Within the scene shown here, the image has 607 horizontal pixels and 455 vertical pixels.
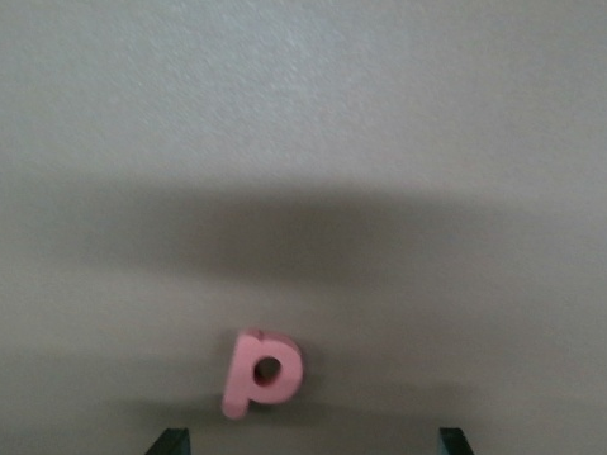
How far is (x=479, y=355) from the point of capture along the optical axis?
180mm

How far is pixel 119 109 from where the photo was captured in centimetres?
16.3

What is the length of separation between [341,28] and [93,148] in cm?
8.9

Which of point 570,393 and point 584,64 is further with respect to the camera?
point 570,393

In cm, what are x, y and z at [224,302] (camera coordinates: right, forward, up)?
(-2.7, 17.5, -2.7)

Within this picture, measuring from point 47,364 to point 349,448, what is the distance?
114 millimetres

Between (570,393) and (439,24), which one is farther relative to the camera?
(570,393)

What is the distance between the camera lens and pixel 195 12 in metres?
0.159

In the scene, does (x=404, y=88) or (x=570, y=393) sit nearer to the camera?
(x=404, y=88)

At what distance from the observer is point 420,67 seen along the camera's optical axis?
163mm

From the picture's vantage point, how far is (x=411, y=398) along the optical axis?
0.182 metres

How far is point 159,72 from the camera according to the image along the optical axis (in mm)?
162

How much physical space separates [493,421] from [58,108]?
0.192 metres

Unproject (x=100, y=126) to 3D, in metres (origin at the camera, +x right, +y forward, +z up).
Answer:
(-0.064, 0.164, 0.032)

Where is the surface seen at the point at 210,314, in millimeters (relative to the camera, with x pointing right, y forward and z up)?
(-32, 175, -31)

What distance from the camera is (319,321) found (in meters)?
0.177

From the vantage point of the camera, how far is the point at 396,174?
0.169m

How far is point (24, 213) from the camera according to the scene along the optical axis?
0.551 ft

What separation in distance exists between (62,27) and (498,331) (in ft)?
0.587

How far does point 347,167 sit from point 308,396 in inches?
3.37
